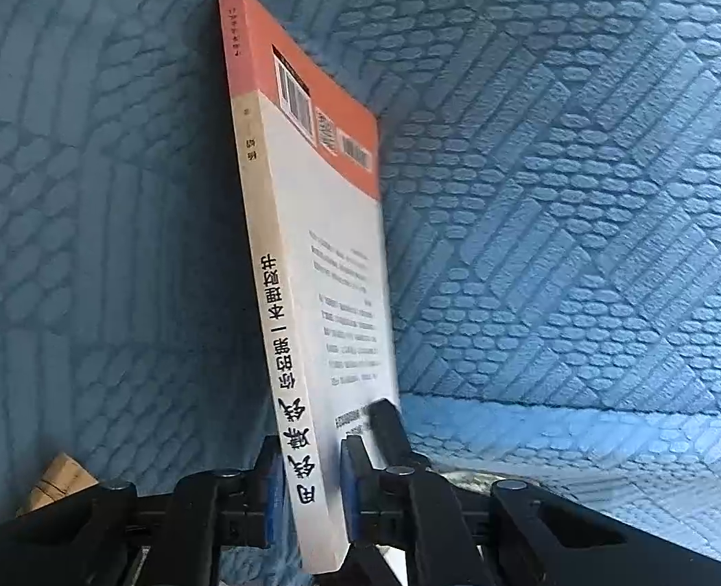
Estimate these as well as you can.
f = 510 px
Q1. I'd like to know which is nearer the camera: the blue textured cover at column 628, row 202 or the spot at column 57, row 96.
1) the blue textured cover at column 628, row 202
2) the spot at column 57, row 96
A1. 2)

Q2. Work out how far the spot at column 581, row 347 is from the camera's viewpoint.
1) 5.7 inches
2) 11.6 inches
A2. 2)

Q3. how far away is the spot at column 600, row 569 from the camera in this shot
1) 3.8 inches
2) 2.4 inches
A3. 2)

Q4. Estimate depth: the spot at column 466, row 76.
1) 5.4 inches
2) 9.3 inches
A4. 2)

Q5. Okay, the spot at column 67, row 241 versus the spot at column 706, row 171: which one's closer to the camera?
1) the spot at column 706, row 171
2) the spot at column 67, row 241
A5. 2)

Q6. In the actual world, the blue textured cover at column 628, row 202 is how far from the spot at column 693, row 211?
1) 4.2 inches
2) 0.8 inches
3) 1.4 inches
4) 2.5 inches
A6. 3)

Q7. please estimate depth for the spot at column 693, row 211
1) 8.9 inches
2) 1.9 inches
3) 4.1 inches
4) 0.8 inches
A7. 1)

